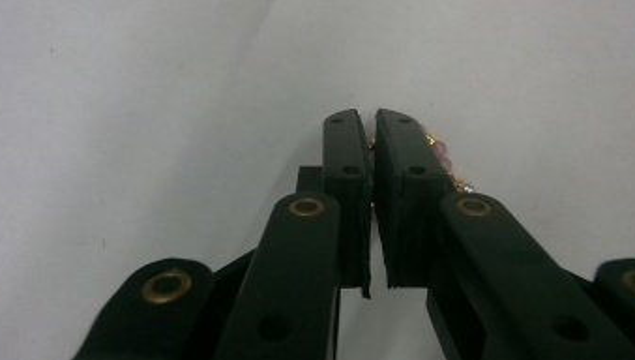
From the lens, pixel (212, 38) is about 12 cm away.
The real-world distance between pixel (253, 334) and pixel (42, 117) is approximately 11 cm.
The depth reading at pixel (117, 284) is 12 cm.
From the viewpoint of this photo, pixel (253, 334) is 5 cm away.
